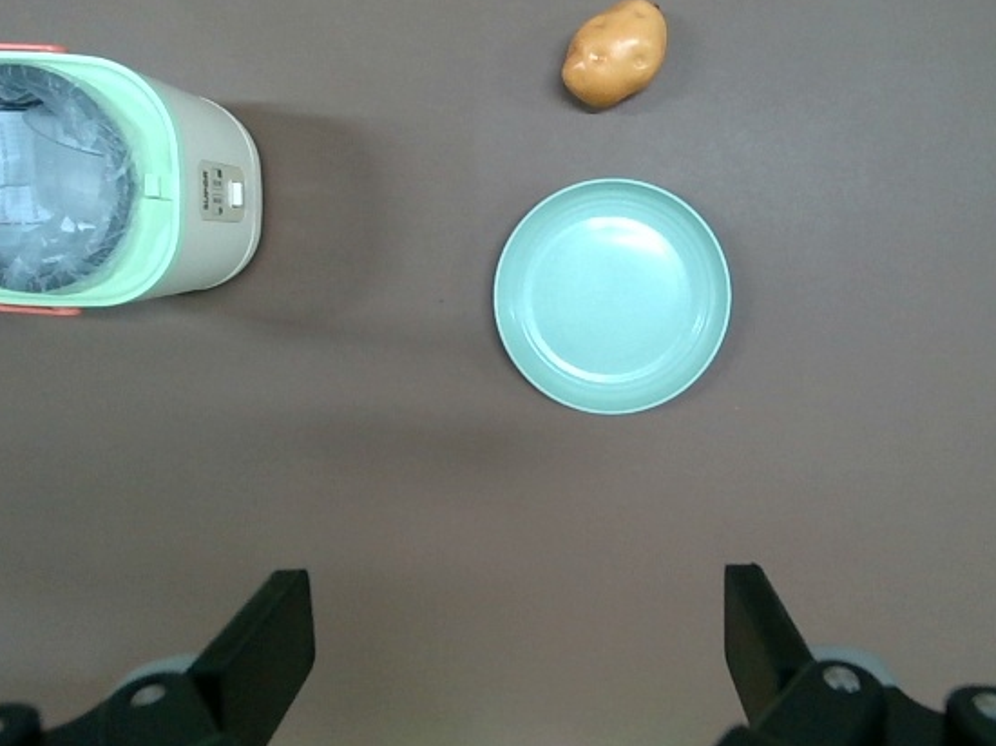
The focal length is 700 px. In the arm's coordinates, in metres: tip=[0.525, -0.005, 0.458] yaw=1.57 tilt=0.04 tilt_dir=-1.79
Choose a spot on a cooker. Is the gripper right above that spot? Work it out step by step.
Cooker: pixel (165, 183)
Where the gripper would land: (582, 319)
Offset right in the image ≈ -0.260 m
Offset up in the image ≈ 0.111 m
Image right, in the arm's axes = (cos(yaw), sin(yaw)) = (cos(1.57), sin(1.57)) = (0.001, 1.000)
Image up, in the arm's axes = (-sin(yaw), cos(yaw)) = (-1.000, 0.001)
Move = offset right * image right + offset up * image up = -0.260 * (0.001, 1.000) + 0.111 * (-1.000, 0.001) = (-0.111, -0.260) m
New position = tip + move = (0.525, -0.005) + (-0.111, -0.260) = (0.414, -0.265) m
Length of the move = sqrt((-0.111)^2 + (-0.260)^2) = 0.283 m
Lined up (within 0.02 m)? 0.283 >= 0.02, so no
